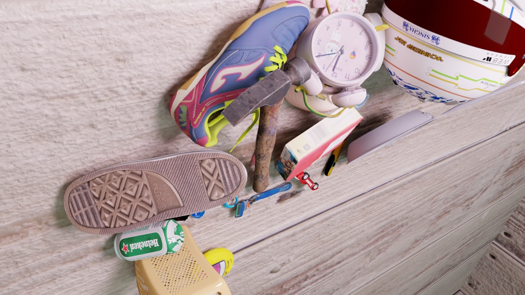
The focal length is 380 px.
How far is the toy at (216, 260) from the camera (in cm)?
77.3
